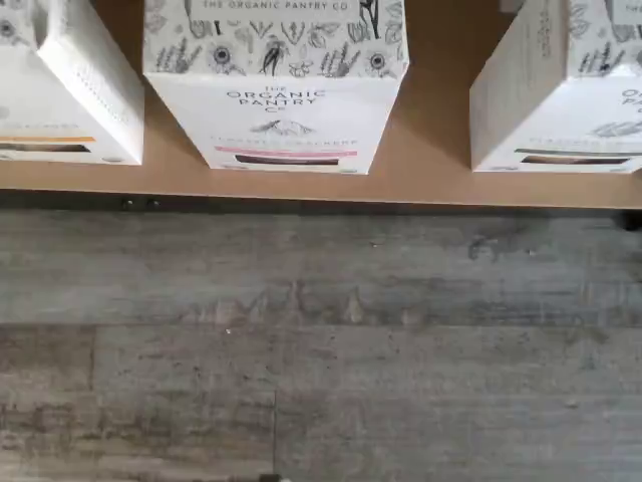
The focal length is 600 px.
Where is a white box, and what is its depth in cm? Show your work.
Position in the image: (275, 84)
Endpoints: (153, 86), (398, 86)
Size in the image = 398 - 153 = 245 px
Real size ≈ 11.7 cm
Depth = focal length × real size / size in the image = 600 × 11.7 / 245 = 28.7 cm
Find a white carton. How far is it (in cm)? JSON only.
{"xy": [556, 95], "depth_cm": 30.1}
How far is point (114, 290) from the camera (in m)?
0.510
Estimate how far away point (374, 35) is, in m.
0.277
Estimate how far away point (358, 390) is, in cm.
50.5
